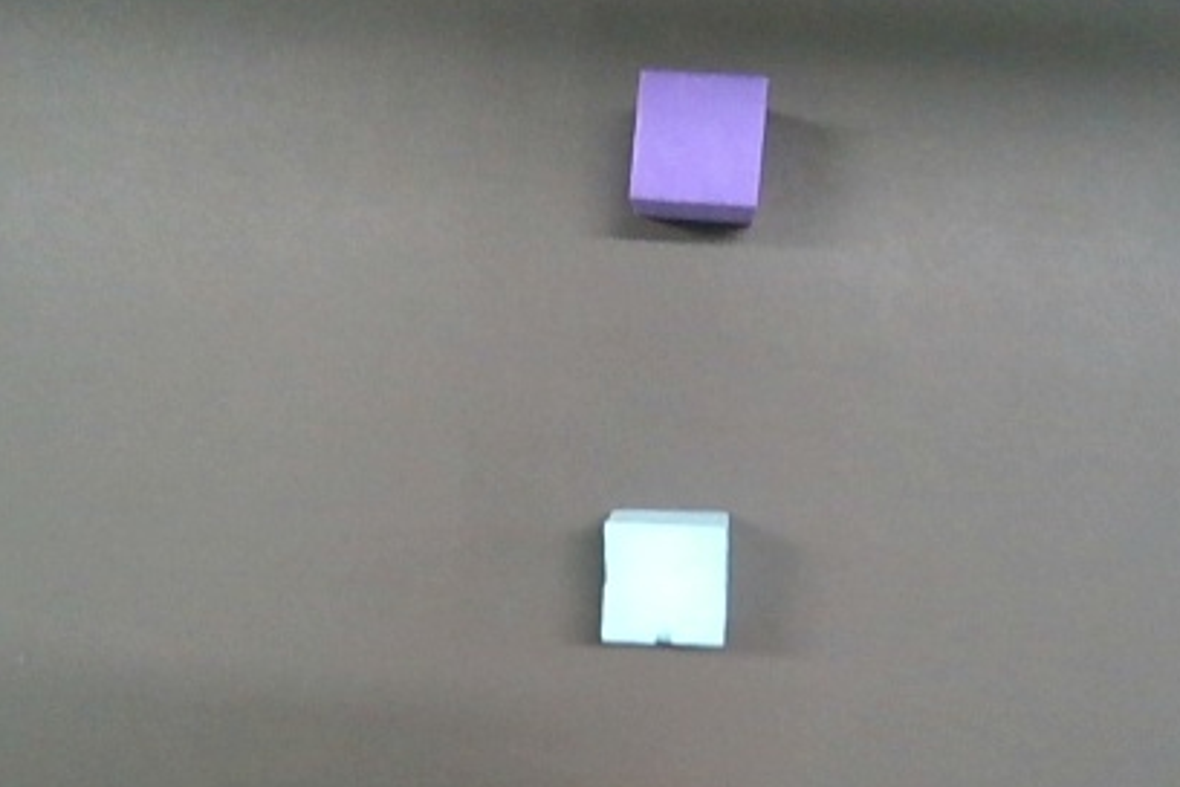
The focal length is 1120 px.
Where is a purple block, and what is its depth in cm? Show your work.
Location: (698, 143)
Edge pixels: (633, 141), (760, 152)
Span in pixels = sqrt((760 - 633)^2 + (152 - 141)^2) = 127 px
Real span: about 6.0 cm
Distance from the camera = focal length * real span / span in pixels = 1120 * 6.0 / 127 = 52.9 cm
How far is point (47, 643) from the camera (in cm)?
65.4
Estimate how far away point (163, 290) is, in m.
0.620
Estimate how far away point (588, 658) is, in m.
0.623
